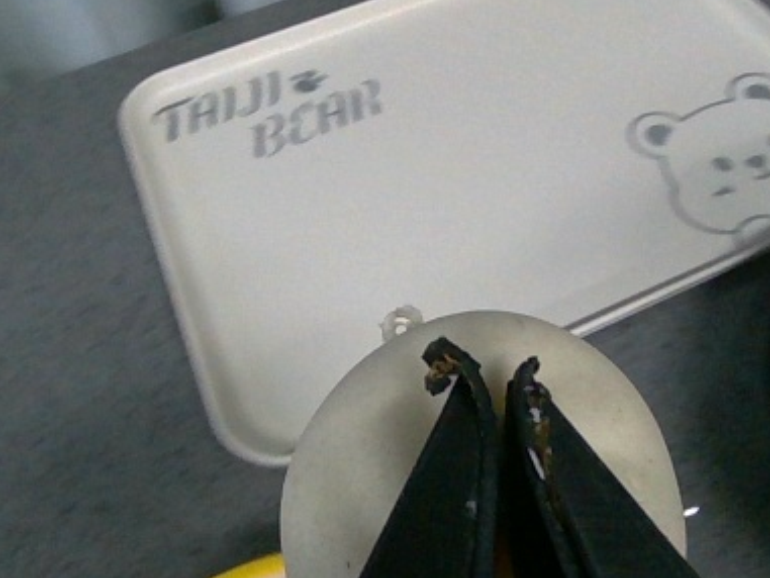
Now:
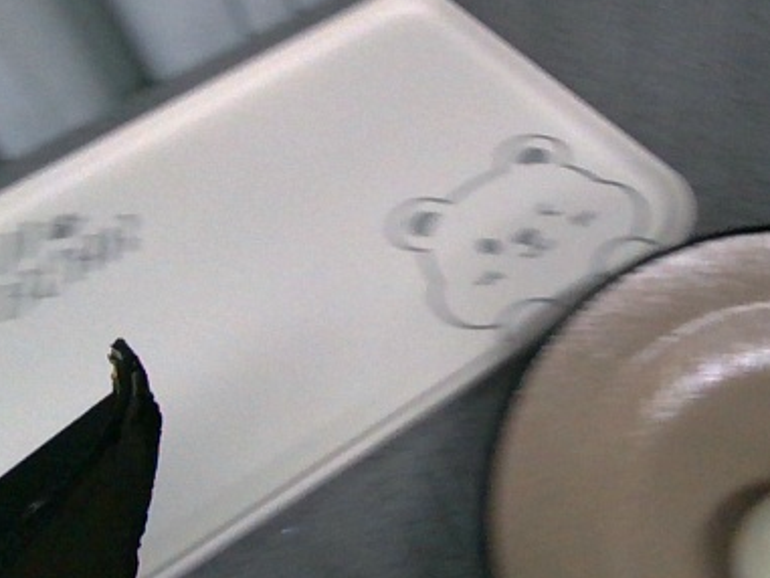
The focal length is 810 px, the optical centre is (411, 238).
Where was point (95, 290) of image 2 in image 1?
[346, 144]
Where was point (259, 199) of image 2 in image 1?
[498, 88]
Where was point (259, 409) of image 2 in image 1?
[515, 269]
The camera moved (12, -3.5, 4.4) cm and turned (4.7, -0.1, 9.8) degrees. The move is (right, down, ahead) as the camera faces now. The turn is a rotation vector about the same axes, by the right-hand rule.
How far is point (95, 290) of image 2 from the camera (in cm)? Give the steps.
Match in image 1: (346, 144)
Lens distortion: small
Corrected for the turn = (346, 144) rotated by (-4.7, 0.1, -9.8) degrees = (338, 223)
Shift in x = 338 - 95 = 243 px
Pixels from centre = 338 - 411 = -73 px
Depth = (focal length · move right - pixels from centre · move ahead) / shift = (810 · 12 - (-73) · 4.4) / 243 = (9720 - (-321.2)) / 243 = 10041.2 / 243 = 41.3 cm
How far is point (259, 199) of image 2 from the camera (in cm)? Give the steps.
Match in image 1: (498, 88)
Lens distortion: small
Corrected for the turn = (498, 88) rotated by (-4.7, 0.1, -9.8) degrees = (477, 143)
Shift in x = 477 - 259 = 218 px
Pixels from centre = 477 - 411 = 66 px
Depth = (focal length · move right - pixels from centre · move ahead) / shift = (810 · 12 - 66 · 4.4) / 218 = (9720 - 290.4) / 218 = 9429.6 / 218 = 43.3 cm
